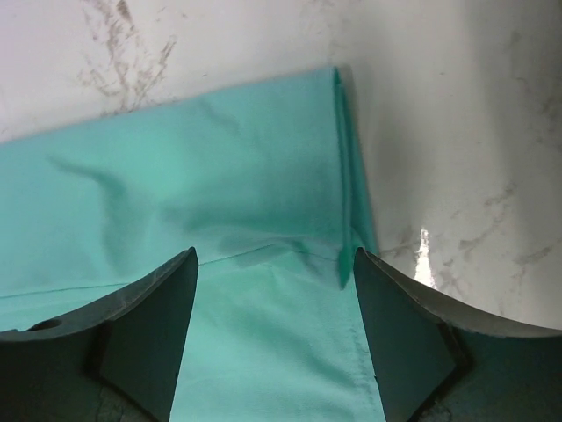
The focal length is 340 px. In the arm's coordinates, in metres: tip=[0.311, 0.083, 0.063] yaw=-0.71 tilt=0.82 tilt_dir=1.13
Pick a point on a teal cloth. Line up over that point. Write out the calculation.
Teal cloth: pixel (244, 175)
Spot straight below the gripper: (299, 241)
Gap right in the picture: about -0.033 m
Gap up in the picture: about 0.037 m
Picture right, in the arm's axes = (cos(yaw), sin(yaw)) = (cos(-0.71), sin(-0.71)) = (0.758, -0.652)
Picture up, in the arm's axes = (-sin(yaw), cos(yaw)) = (0.652, 0.758)
Move = gap right * picture right + gap up * picture up = -0.033 * (0.758, -0.652) + 0.037 * (0.652, 0.758) = (-0.001, 0.050) m
New position = tip + move = (0.311, 0.083) + (-0.001, 0.050) = (0.310, 0.133) m
Length of the move = sqrt((-0.001)^2 + 0.050^2) = 0.050 m
Lined up before the move (within 0.02 m)? 0.050 >= 0.02, so no
